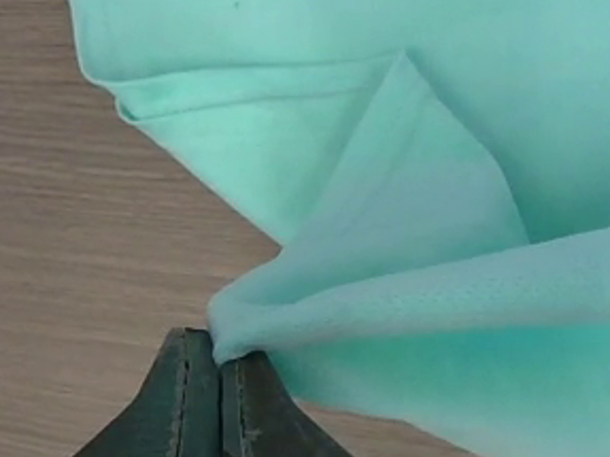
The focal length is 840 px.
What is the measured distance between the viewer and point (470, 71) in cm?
30.7

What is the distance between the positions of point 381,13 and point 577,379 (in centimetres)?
14.7

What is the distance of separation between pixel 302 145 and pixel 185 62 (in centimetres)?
5.6

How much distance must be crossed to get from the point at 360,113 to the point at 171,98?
0.072m

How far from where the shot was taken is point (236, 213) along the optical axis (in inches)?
12.36

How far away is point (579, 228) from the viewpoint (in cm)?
29.7

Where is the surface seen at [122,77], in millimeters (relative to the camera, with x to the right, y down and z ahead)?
(-72, -59, 324)

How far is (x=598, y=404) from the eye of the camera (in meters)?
0.258

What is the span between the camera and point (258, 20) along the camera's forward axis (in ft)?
1.043

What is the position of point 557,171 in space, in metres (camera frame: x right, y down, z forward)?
(0.088, -0.020, 0.300)

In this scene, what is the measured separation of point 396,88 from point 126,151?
0.107 metres

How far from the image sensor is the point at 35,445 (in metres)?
0.324

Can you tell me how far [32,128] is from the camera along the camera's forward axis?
1.103ft

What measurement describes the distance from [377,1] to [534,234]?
102mm

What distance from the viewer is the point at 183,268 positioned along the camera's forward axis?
317 mm

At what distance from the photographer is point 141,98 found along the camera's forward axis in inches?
12.60

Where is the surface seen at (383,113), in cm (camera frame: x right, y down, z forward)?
(2.8, -4.2, 30.9)

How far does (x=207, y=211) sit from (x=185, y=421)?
22.3cm
